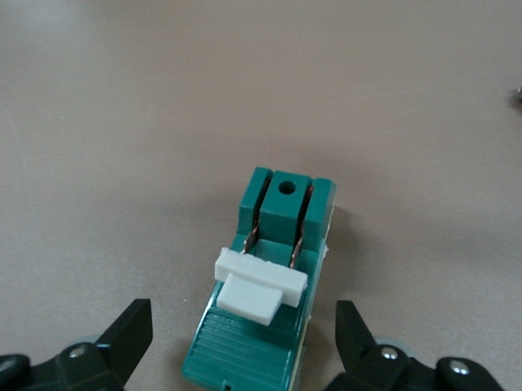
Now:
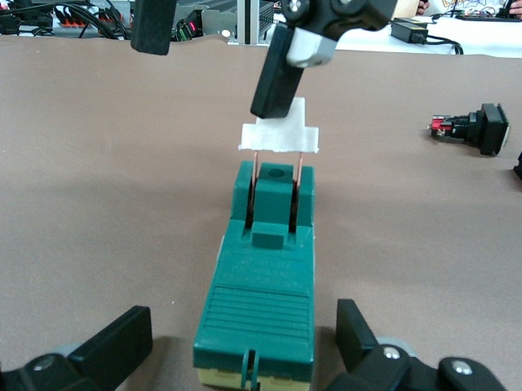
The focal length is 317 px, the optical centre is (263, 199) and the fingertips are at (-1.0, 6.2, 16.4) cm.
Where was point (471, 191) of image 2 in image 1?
out of view
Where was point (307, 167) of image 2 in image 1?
[324, 179]
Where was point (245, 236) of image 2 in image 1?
[248, 253]
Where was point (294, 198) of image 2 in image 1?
[304, 216]
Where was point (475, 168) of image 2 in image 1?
out of view
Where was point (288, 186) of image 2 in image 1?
[295, 208]
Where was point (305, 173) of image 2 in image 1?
[320, 189]
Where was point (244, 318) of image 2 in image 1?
[228, 350]
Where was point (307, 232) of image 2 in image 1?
[310, 256]
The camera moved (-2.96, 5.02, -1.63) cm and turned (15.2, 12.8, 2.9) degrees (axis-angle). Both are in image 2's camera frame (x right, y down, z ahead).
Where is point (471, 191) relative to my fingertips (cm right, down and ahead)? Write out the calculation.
In image 1: out of view, so can't triangulate
Depth by eye ≈ 24.9 cm
Right of the camera ≈ 16.5 cm
Down from the camera ≈ -0.6 cm
From the fingertips = (right, down, depth) − fingertips = (16.5, -0.6, 24.9) − (-1.0, 6.2, 16.4) = (17.5, -6.8, 8.5) cm
Between the fingers? no
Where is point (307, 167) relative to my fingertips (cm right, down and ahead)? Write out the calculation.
In image 1: (324, 179)
Lens distortion: small
Without the rotation = (324, 179) rotated by (-15.2, -12.8, -2.9) degrees = (254, 263)
Disparity in y = 263 − 167 = 96 px
Pixels from centre = 263 − 199 = 64 px
Depth = (focal length × move down − pixels from centre × move ahead) / disparity = (317 × 5.02 − 64 × (-1.63)) / 96 = (1591.34 − (-104.32)) / 96 = 1695.66 / 96 = 17.7 cm
Right of the camera = (x − centre x) × depth / focal length = (307 − 263) × 17.7 / 317 = 2.5 cm
Down from the camera = (y − centre y) × depth / focal length = (167 − 199) × 17.7 / 317 = -1.8 cm
From the fingertips = (right, down, depth) − fingertips = (2.5, -1.8, 17.7) − (-1.0, 6.2, 16.4) = (3.5, -8.0, 1.3) cm
Between the fingers? no
